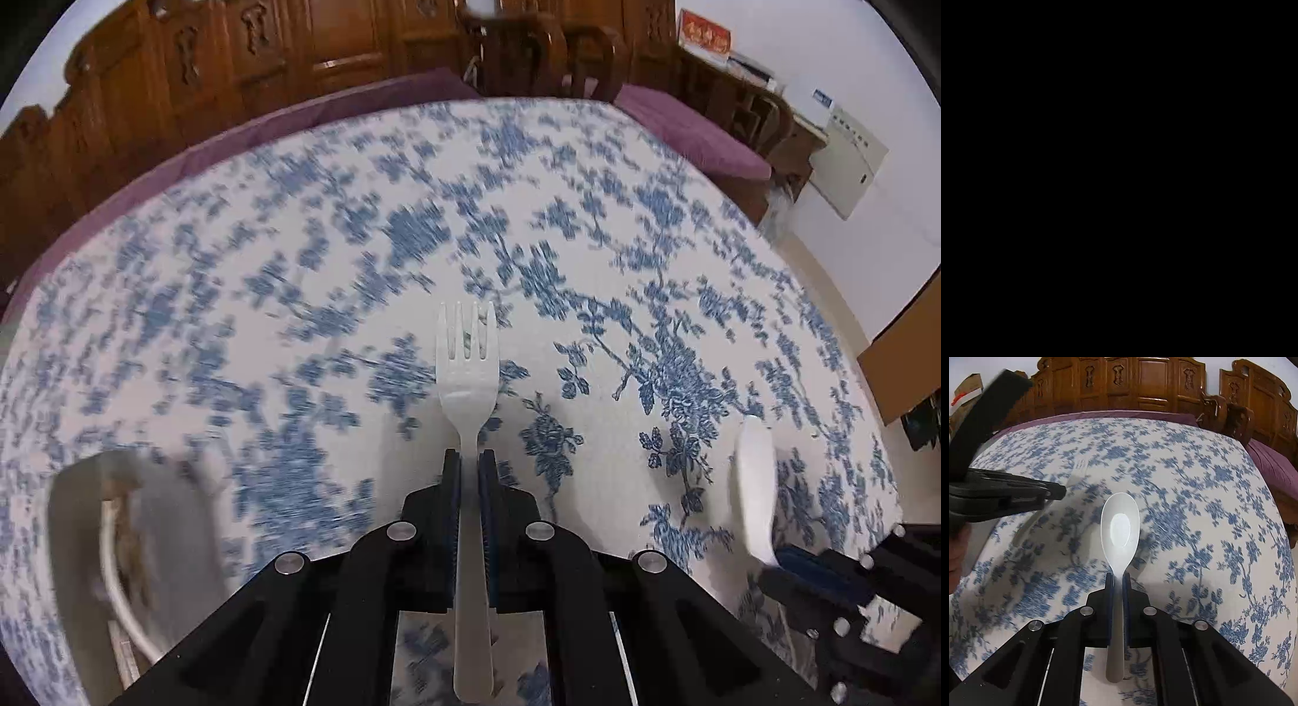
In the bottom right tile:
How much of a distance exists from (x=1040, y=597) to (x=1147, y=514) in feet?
0.572

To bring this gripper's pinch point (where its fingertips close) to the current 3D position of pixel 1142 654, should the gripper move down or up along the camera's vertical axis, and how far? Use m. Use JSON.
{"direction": "down", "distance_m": 0.078}

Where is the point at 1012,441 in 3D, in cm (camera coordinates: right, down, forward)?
(-45.4, -38.0, 49.5)

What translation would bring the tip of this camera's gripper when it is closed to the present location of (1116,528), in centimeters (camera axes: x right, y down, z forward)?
(-0.2, -4.5, 1.8)

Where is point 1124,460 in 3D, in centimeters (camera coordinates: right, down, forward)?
(0.3, -14.2, 31.0)

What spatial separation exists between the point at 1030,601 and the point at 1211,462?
420 millimetres

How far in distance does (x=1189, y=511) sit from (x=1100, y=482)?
0.154 m

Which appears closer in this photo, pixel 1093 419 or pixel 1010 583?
pixel 1010 583

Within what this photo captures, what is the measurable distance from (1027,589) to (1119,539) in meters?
0.134

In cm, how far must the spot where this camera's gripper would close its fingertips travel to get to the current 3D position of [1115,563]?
1.7

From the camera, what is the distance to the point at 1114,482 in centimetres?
26.9

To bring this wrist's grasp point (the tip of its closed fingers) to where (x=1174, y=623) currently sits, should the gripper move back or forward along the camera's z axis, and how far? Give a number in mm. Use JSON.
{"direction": "back", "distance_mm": 58}

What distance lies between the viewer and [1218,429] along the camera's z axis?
469 mm

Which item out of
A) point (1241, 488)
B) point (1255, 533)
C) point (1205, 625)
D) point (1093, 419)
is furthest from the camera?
point (1093, 419)

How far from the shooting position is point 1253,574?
0.166 m

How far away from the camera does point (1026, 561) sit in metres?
0.191

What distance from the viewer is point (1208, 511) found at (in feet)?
0.748

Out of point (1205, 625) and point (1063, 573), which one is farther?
point (1063, 573)

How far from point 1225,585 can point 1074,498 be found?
0.249m

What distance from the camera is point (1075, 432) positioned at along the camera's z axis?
432 mm

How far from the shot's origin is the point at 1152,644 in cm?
6.3

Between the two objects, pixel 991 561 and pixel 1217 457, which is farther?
pixel 1217 457

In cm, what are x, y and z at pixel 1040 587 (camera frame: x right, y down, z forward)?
(-9.8, 6.6, 17.1)

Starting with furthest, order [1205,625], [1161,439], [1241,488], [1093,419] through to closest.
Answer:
[1093,419] > [1161,439] > [1241,488] > [1205,625]

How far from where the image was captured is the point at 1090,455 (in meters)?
0.332

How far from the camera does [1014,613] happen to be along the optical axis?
0.494 ft

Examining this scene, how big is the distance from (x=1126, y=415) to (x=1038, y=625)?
1.087 m
